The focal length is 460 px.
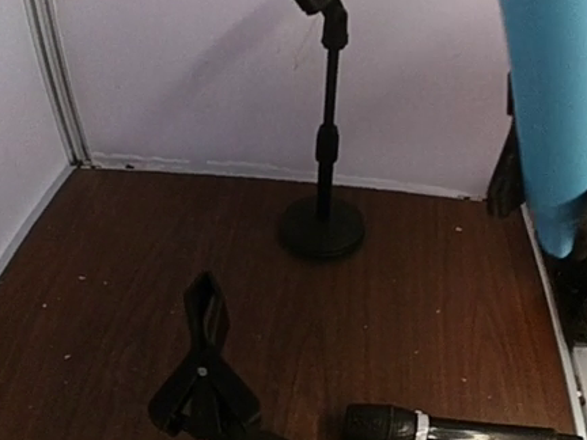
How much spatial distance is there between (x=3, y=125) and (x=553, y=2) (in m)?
0.673

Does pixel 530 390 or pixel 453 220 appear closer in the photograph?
pixel 530 390

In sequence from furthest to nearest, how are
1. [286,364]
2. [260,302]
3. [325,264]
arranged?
[325,264] → [260,302] → [286,364]

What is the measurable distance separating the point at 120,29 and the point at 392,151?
17.50 inches

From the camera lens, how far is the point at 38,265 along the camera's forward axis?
543 millimetres

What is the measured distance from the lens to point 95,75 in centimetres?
65.7

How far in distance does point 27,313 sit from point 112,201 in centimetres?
20.9

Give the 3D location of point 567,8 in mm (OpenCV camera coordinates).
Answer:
(64, -53, 89)

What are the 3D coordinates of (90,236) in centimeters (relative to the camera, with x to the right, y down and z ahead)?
(-27.5, 1.9, 58.0)

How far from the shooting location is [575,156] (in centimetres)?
12.4

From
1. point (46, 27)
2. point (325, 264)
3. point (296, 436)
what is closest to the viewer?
point (296, 436)

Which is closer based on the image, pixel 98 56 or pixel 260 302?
pixel 260 302

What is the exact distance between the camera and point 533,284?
0.511 metres

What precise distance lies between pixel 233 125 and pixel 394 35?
275 millimetres

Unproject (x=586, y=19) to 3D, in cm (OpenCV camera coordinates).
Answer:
(7.0, -5.1, 8.9)

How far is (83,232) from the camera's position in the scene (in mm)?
585

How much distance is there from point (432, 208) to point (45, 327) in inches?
20.57

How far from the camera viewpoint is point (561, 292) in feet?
1.604

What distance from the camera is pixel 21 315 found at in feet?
1.585

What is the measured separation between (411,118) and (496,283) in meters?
0.265

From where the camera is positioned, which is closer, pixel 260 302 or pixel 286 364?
pixel 286 364

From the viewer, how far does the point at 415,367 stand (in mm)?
432

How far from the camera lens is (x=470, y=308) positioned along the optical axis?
485mm
